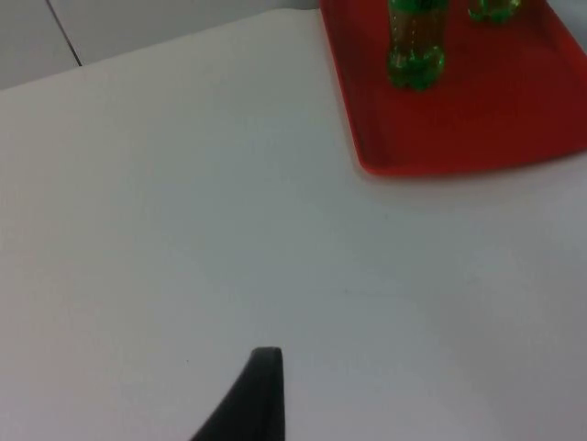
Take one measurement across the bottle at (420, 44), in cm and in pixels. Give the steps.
Actual size ~ 5.3 cm
Endpoints: (391, 44), (442, 45)
Apparent size = sqrt((442 - 391)**2 + (45 - 44)**2) = 51 px
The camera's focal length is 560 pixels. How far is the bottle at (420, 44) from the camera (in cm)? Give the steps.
Depth = focal length * actual size / apparent size = 560 * 5.3 / 51 = 58.2 cm
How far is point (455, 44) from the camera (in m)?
0.652
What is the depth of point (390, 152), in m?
0.557
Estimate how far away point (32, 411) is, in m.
0.437
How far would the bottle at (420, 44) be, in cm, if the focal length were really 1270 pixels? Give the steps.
Depth = focal length * actual size / apparent size = 1270 * 5.3 / 51 = 132.0 cm
